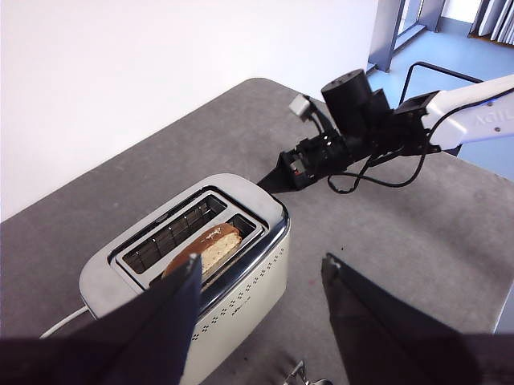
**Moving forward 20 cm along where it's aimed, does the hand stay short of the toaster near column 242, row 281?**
yes

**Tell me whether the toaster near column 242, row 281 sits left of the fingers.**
yes

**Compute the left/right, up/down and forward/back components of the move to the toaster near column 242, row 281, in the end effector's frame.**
2.4 cm to the left; 17.1 cm down; 24.3 cm forward

